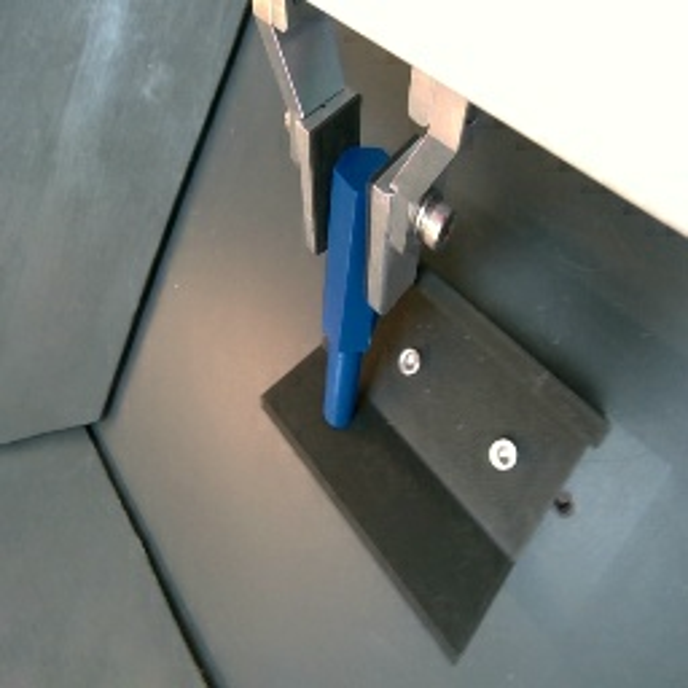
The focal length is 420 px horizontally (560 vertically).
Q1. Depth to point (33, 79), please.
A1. Roughly 10.5 in.

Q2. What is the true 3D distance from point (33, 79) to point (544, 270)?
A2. Roughly 12.4 in.

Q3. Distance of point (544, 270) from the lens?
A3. Roughly 7.0 in.

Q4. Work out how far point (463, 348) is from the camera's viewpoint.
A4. Roughly 7.3 in.

